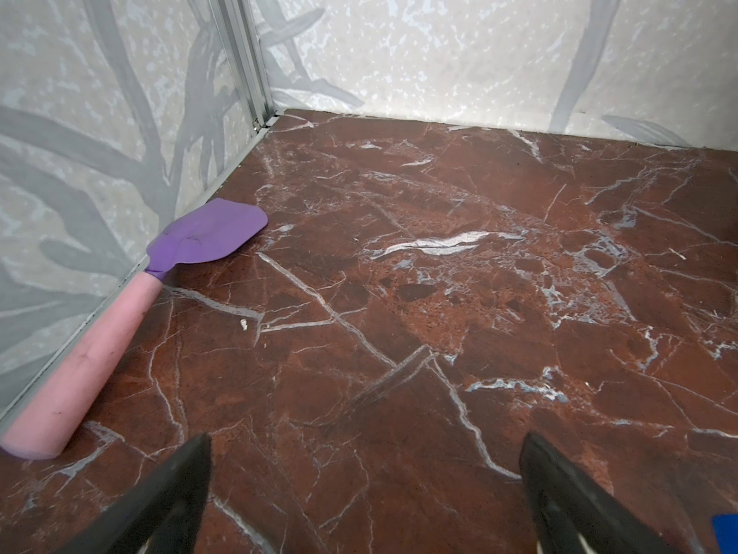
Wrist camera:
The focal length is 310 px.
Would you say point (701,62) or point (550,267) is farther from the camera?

point (701,62)

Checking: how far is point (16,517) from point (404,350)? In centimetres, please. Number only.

21.3

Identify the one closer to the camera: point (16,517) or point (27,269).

point (16,517)

